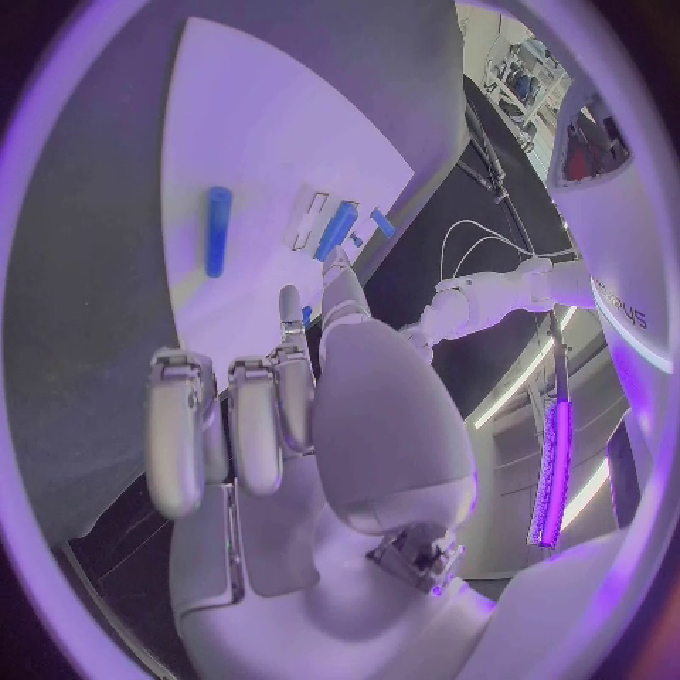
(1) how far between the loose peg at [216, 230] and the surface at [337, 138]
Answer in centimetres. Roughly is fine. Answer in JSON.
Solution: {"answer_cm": 11}
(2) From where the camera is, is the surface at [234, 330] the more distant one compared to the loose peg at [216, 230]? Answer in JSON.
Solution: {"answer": true}
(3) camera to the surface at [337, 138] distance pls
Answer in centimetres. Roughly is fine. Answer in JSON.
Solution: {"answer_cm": 12}
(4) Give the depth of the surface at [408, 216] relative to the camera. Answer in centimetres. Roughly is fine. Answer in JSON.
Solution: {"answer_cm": 53}
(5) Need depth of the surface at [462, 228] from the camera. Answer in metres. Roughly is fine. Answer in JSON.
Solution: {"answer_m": 0.57}
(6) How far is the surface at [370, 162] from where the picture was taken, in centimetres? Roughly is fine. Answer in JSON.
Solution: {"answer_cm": 17}
